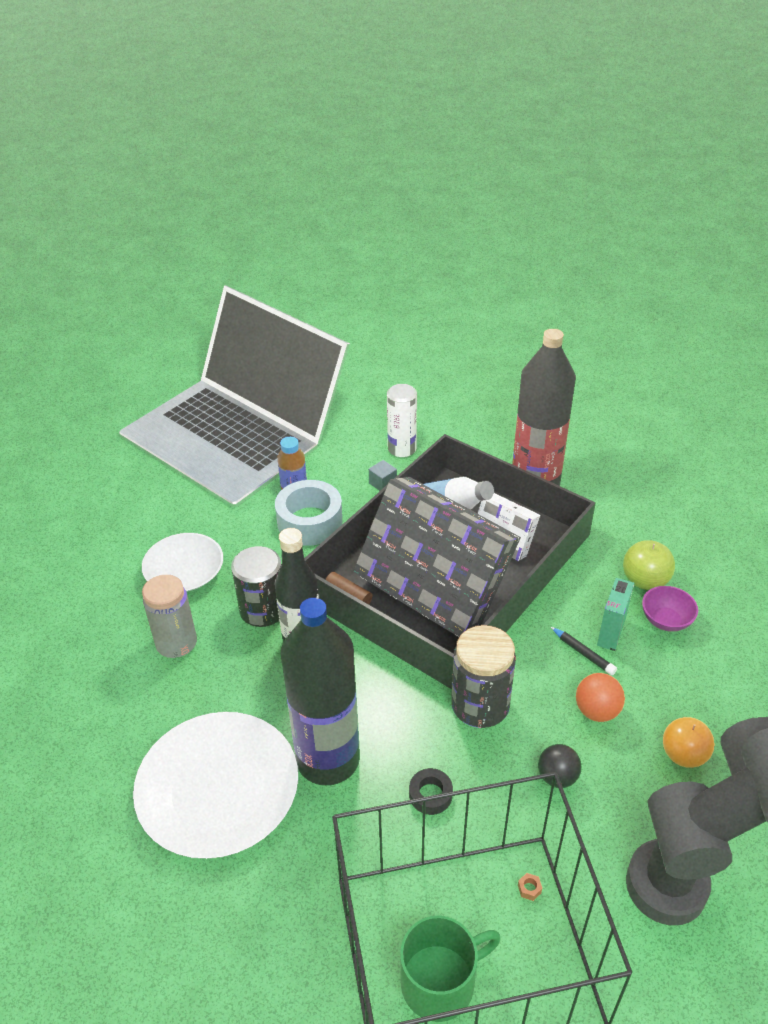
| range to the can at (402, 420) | 171 cm |
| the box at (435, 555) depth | 143 cm |
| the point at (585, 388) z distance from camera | 192 cm |
